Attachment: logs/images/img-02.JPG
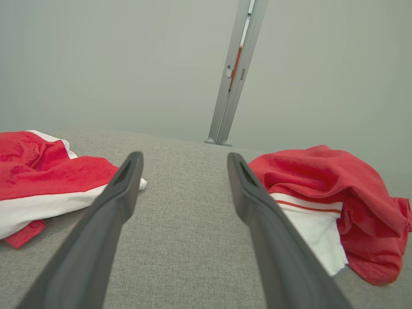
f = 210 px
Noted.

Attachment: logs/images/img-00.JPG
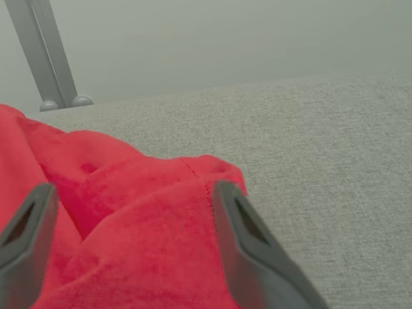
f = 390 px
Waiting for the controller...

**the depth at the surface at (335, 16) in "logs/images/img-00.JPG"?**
25.7 in.

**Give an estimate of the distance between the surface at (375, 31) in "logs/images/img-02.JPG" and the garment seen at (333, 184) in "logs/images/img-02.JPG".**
It's about 27.1 in.

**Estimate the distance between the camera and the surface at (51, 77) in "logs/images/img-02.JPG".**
About 24.5 in.

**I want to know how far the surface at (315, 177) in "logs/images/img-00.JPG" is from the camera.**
Somewhere near 10.4 in.

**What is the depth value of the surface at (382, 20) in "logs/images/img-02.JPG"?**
25.1 in or so.

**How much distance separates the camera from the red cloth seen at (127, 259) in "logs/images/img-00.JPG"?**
It's roughly 6.4 in from the lens.

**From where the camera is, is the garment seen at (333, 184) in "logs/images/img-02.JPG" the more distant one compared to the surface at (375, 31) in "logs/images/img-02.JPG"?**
No.

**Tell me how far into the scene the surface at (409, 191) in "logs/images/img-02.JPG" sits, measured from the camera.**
Depth: 18.4 in.

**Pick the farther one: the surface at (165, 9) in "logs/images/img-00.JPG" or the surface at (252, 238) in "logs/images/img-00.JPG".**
The farther one is the surface at (165, 9) in "logs/images/img-00.JPG".

